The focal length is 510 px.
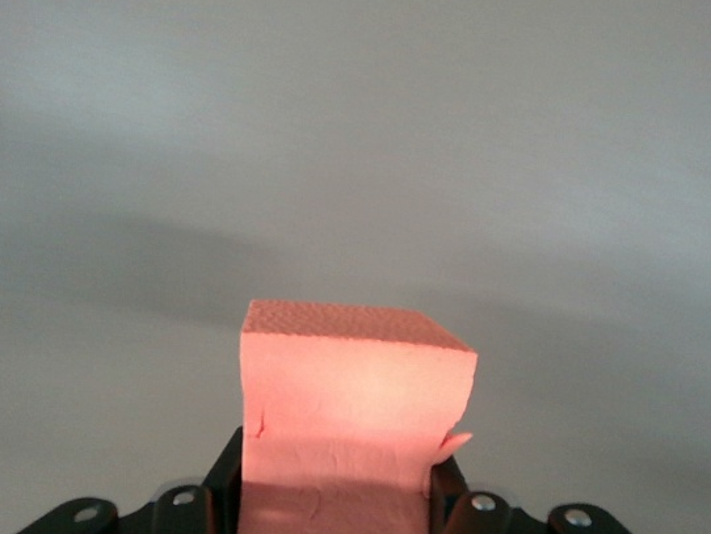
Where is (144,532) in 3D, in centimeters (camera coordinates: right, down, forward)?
(-4.4, 5.6, 10.6)

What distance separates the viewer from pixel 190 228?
14.72 inches

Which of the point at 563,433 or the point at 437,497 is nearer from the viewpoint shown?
the point at 437,497

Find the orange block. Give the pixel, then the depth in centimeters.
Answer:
(344,445), 13.2 centimeters

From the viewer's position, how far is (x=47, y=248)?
38.2 centimetres

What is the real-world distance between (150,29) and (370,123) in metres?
0.163

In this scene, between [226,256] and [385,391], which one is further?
[226,256]

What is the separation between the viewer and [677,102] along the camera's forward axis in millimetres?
342

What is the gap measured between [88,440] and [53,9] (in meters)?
0.317

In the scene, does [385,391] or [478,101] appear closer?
[385,391]

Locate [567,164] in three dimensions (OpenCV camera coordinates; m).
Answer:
(0.149, -0.072, 0.353)

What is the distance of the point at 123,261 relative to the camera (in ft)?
1.248

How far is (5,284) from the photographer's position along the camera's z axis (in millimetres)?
388

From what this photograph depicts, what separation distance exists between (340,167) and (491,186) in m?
0.107

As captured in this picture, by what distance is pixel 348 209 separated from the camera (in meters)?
0.366

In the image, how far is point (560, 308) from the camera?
368mm

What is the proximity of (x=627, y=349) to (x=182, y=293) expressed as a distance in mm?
335

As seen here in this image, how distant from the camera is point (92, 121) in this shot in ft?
1.198
